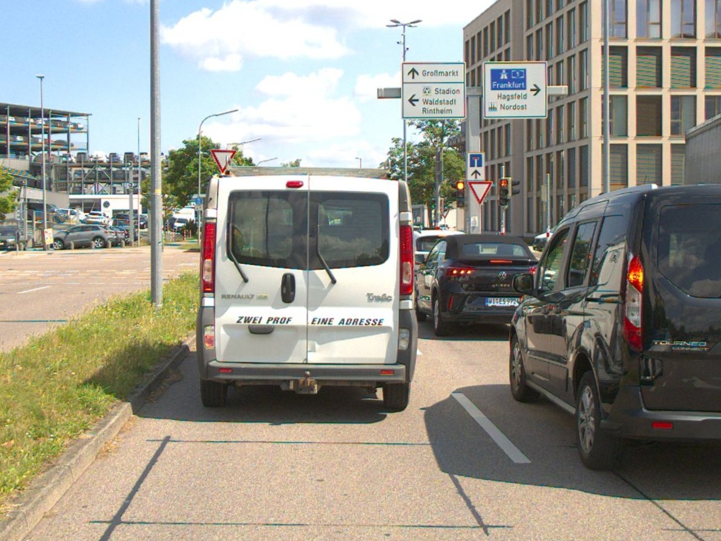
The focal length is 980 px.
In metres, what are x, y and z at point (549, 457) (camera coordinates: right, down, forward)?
(1.31, 1.23, 6.91)

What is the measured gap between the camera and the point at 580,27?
3018 inches

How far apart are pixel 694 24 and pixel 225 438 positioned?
7510 centimetres

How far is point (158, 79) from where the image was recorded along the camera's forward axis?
1584 centimetres

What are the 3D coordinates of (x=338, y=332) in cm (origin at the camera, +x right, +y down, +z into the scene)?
(-18, 48, 803)

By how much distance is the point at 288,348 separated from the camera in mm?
8157

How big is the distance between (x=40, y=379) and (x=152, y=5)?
8580 millimetres

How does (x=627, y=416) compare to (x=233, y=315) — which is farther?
(x=233, y=315)

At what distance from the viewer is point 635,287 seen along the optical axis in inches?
244

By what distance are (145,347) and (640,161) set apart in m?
68.9

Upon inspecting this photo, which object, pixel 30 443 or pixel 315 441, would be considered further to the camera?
pixel 315 441

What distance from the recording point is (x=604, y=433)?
6558mm

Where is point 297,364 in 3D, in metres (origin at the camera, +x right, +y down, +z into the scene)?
(-0.51, 0.73, 7.93)

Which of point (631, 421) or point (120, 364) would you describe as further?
point (120, 364)

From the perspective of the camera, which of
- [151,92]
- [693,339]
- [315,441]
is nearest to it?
[693,339]

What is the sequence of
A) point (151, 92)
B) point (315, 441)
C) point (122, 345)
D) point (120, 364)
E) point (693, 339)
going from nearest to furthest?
1. point (693, 339)
2. point (315, 441)
3. point (120, 364)
4. point (122, 345)
5. point (151, 92)

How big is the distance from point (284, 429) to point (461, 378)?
3.35 metres

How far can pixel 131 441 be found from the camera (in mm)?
7085

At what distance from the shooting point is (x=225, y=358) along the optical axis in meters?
8.01

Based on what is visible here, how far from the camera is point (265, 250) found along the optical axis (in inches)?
333

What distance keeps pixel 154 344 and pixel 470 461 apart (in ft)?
18.0

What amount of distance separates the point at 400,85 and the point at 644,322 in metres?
25.9

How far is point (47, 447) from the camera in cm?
616
